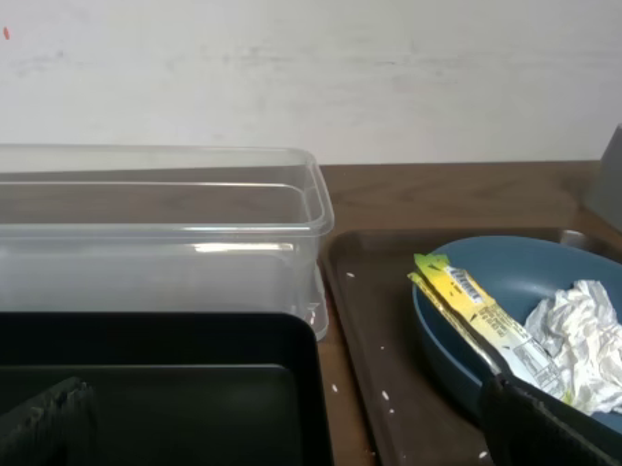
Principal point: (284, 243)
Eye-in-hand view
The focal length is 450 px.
Compute the offset of the white tissue from the fingertips (where they meet when closed) in the camera frame, x right, y down, z forward, in centimetres. Answer: (21.3, 4.3, 20.2)
